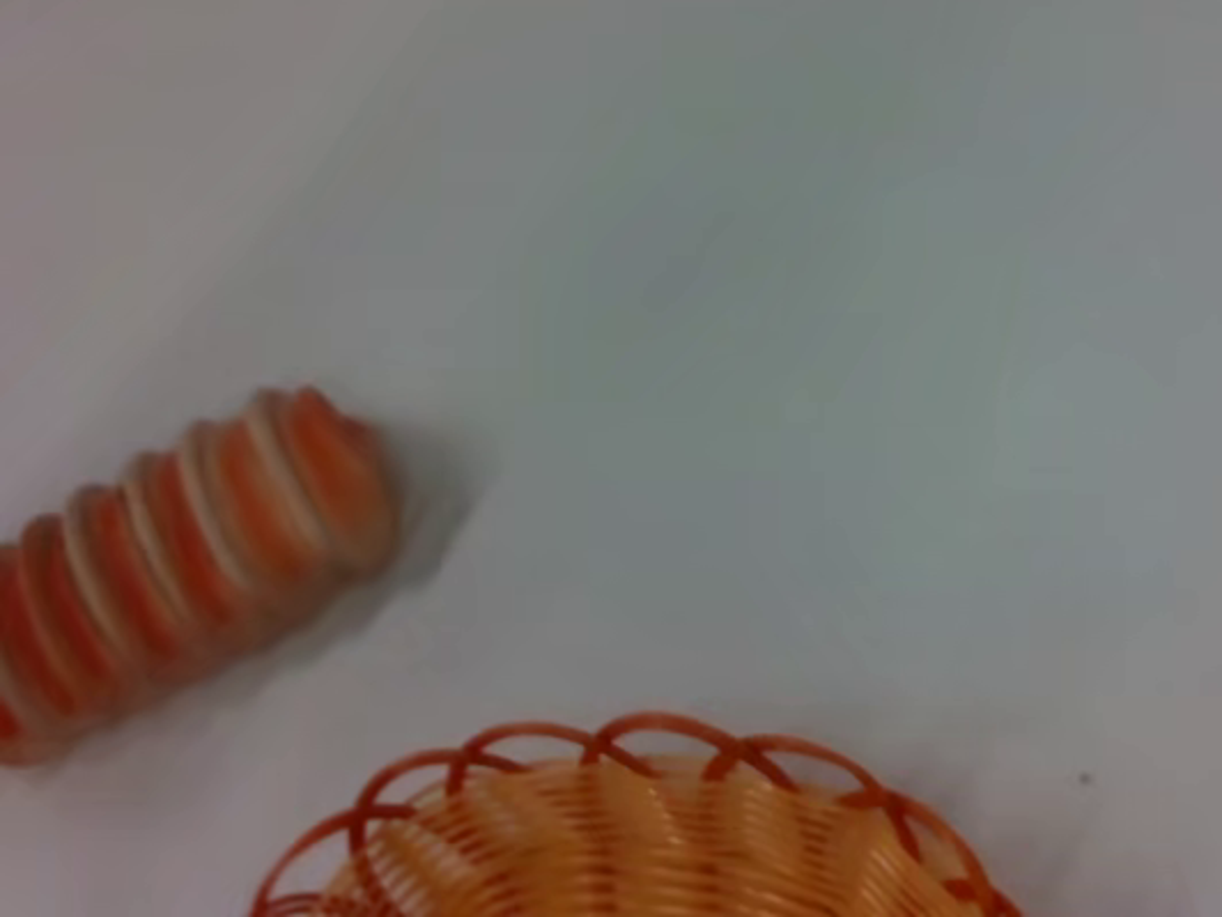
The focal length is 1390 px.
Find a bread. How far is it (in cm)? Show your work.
Position in the image: (187, 550)
Edge pixels: (121, 476), (226, 664)
Size in pixels = √((226 − 121)² + (664 − 476)²) = 215 px
Actual size ≈ 5.8 cm
Distance = focal length × actual size / size in pixels = 1390 × 5.8 / 215 = 37.5 cm
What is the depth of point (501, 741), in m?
0.343
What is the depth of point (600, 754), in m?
0.324
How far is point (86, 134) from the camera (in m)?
0.502
